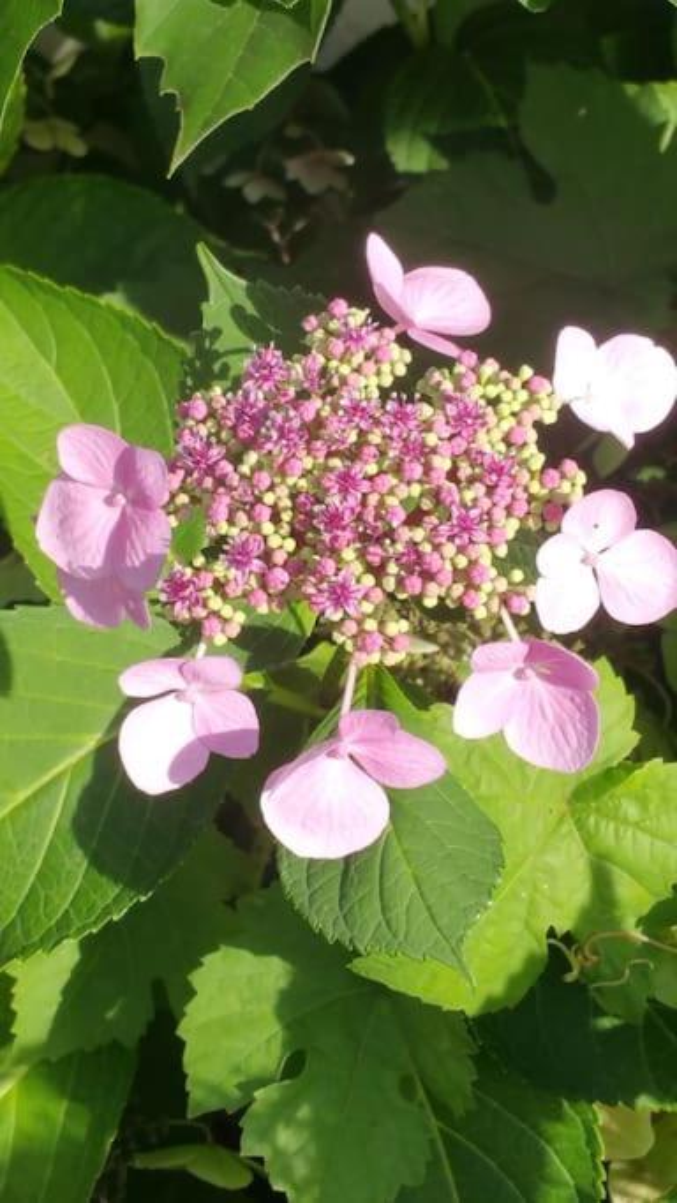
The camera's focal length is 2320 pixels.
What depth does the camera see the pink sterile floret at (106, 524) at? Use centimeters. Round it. 40 centimetres.
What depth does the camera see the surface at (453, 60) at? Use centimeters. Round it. 58 centimetres.
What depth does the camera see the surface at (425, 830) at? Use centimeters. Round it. 43 centimetres.
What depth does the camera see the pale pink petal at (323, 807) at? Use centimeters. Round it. 40 centimetres.
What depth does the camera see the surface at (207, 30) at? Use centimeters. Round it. 47 centimetres.
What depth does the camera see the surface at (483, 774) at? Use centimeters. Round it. 47 centimetres.
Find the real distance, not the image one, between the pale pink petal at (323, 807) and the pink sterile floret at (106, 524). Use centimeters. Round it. 6 centimetres.
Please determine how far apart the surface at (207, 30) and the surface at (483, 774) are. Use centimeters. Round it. 16 centimetres.
